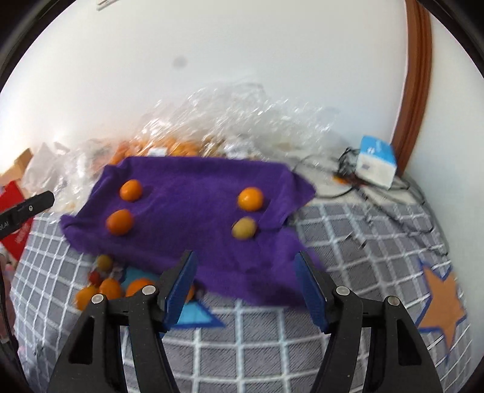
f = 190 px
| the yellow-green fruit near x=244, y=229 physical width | 30 mm |
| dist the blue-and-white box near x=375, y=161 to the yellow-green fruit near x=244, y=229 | 298 mm |
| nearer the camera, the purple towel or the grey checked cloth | The grey checked cloth |
